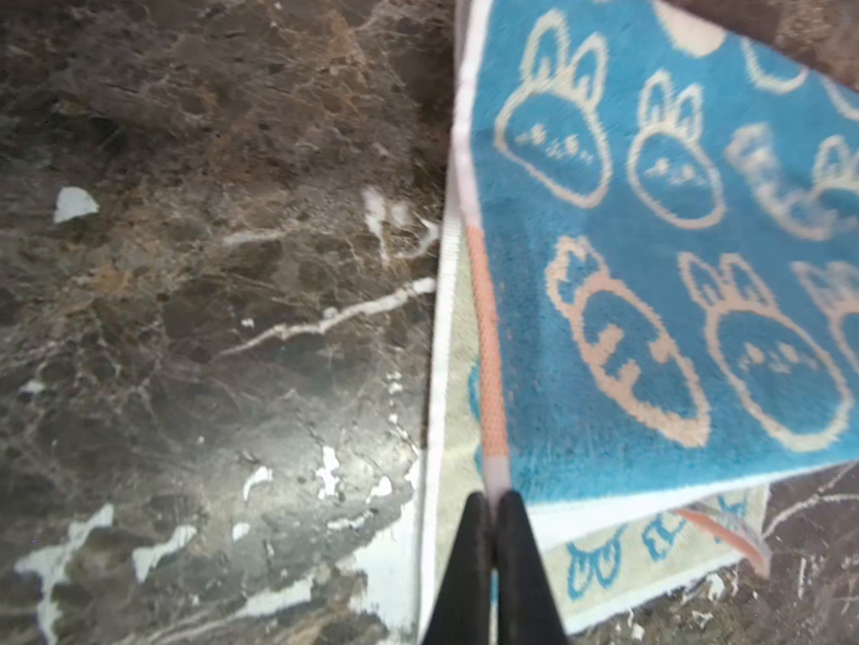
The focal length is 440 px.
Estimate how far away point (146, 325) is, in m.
0.139
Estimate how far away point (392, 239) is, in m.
0.168
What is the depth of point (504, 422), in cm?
9.9
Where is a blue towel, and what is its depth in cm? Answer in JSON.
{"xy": [681, 183], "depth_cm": 19.4}
